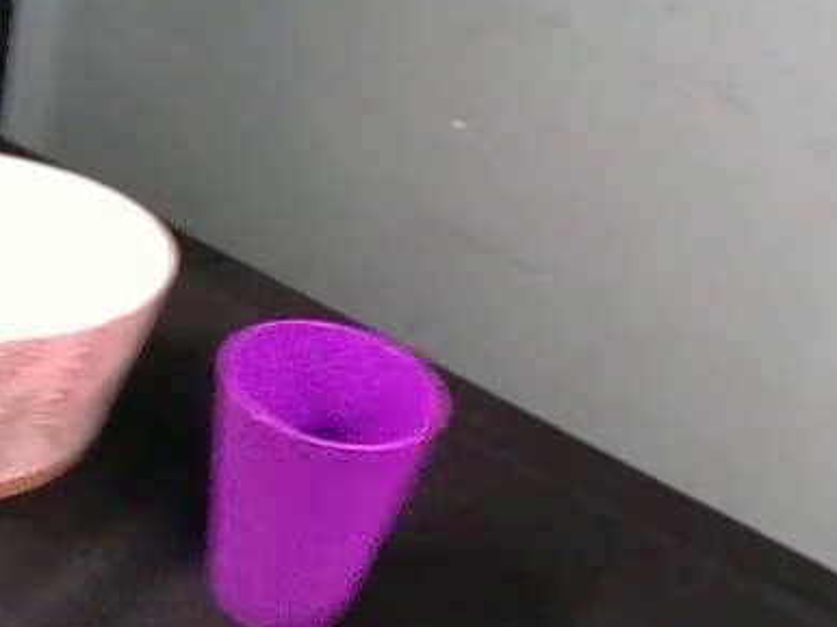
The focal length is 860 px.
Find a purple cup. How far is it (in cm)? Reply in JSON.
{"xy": [330, 417], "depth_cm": 28.0}
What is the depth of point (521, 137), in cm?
69.1
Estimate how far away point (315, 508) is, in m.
0.231
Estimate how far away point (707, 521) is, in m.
0.391
